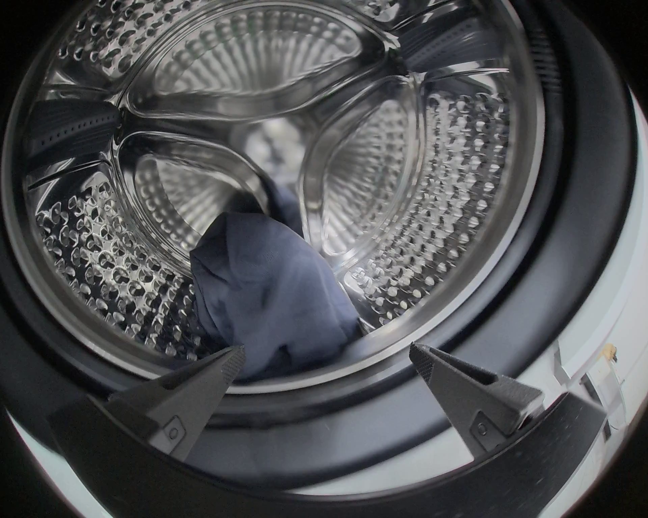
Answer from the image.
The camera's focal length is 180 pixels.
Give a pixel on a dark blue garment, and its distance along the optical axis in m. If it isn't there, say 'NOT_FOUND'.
x=270, y=291, 0.150 meters

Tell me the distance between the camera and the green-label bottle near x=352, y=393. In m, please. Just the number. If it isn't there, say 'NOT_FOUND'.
NOT_FOUND

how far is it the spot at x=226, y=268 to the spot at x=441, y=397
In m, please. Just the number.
0.193

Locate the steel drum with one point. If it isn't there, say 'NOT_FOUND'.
x=431, y=203

